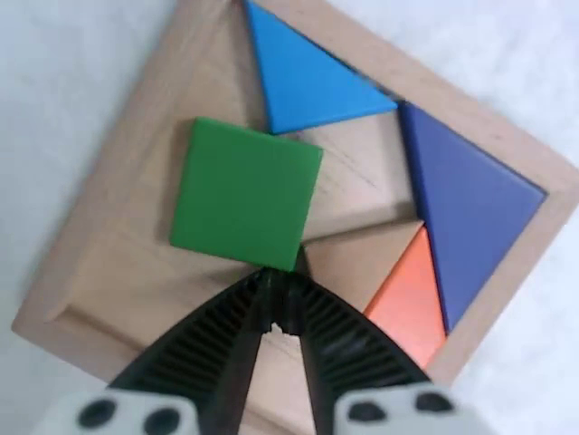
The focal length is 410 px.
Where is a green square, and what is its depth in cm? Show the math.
Pixel: (246, 194)
Edges: (181, 180), (307, 211)
Apparent size = √((307 - 181)² + (211 - 180)²) = 130 px
Physical size ≈ 3.7 cm
Depth = focal length × physical size / apparent size = 410 × 3.7 / 130 = 11.7 cm
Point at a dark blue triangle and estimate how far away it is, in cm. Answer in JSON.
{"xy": [470, 208], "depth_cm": 11.7}
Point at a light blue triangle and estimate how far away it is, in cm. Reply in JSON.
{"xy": [308, 76], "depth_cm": 11.3}
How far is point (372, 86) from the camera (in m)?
0.114
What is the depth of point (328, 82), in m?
0.113
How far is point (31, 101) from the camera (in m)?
0.120
